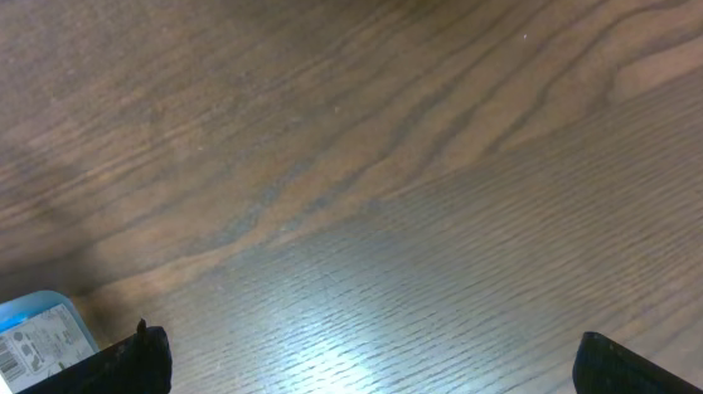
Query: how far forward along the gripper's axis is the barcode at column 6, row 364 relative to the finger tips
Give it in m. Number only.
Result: 0.083
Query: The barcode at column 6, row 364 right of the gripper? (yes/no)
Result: no
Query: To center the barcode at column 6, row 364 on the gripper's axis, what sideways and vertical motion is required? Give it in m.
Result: 0.187 left, then 0.085 down
